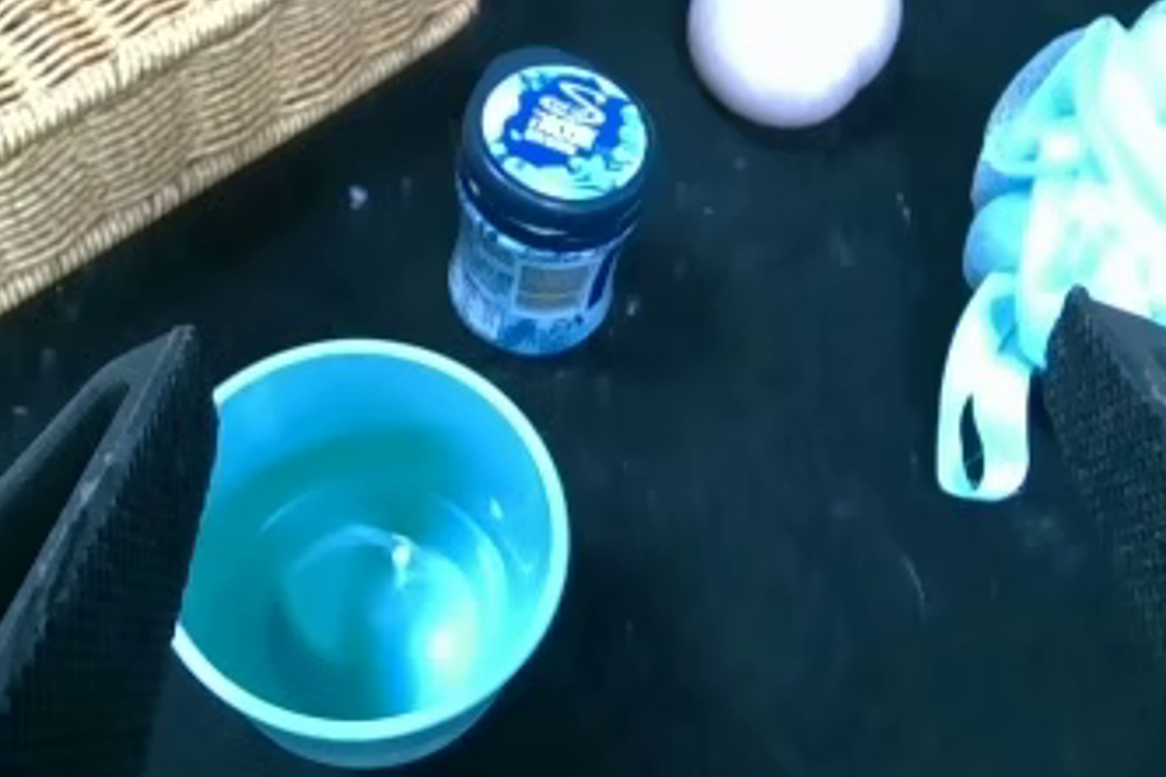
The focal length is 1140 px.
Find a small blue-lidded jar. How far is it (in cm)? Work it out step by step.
Position in the image: (554, 134)
Opposite edges: (460, 182), (636, 226)
Size in pixels = sqrt((636 - 460)**2 + (226 - 182)**2) = 181 px
True size ~ 4.5 cm
Distance = focal length * true size / size in pixels = 1140 * 4.5 / 181 = 28.3 cm
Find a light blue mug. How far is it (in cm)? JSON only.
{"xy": [376, 572], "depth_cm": 29.9}
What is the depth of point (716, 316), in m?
0.35
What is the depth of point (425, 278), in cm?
34.3
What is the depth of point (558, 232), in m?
0.28
